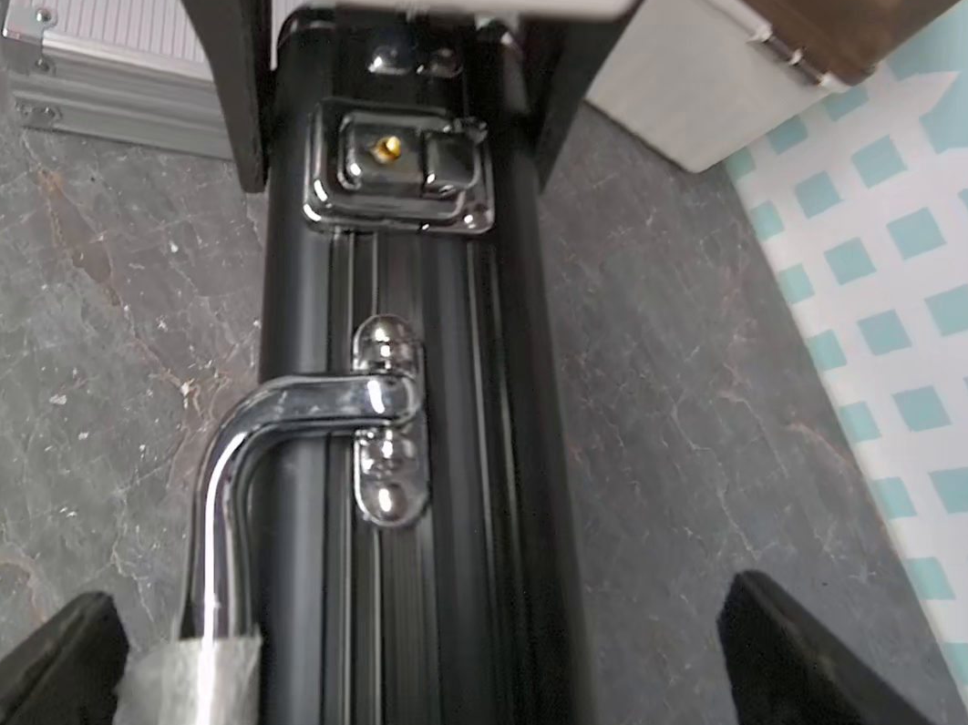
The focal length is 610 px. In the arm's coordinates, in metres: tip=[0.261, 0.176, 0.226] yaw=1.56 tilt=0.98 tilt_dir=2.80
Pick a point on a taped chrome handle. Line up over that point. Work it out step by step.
Taped chrome handle: at (310, 405)
Spot straight below the gripper: (406, 640)
Error right in the image: about -0.018 m
Error up in the image: about 0.034 m
Image right, in the arm's axes = (cos(yaw), sin(yaw)) = (cos(1.56), sin(1.56)) = (0.011, 1.000)
Image up, in the arm's axes = (-sin(yaw), cos(yaw)) = (-1.000, 0.011)
Move = error right * image right + error up * image up = -0.018 * (0.011, 1.000) + 0.034 * (-1.000, 0.011) = (-0.034, -0.018) m
Goal = tip + move = (0.261, 0.176) + (-0.034, -0.018) = (0.227, 0.158) m
Length of the move = sqrt((-0.034)^2 + (-0.018)^2) = 0.038 m
Lined up already (within 0.02 m)? 0.038 >= 0.02, so no
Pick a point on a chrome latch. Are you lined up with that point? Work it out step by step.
Chrome latch: at (401, 162)
Spot straight below the gripper: (406, 640)
Error right in the image: about -0.004 m
Error up in the image: about 0.083 m
Image right, in the arm's axes = (cos(yaw), sin(yaw)) = (cos(1.56), sin(1.56)) = (0.011, 1.000)
Image up, in the arm's axes = (-sin(yaw), cos(yaw)) = (-1.000, 0.011)
Move = error right * image right + error up * image up = -0.004 * (0.011, 1.000) + 0.083 * (-1.000, 0.011) = (-0.083, -0.003) m
Goal = tip + move = (0.261, 0.176) + (-0.083, -0.003) = (0.178, 0.173) m
Length of the move = sqrt((-0.083)^2 + (-0.003)^2) = 0.083 m
Lined up (within 0.02 m)? 0.083 >= 0.02, so no
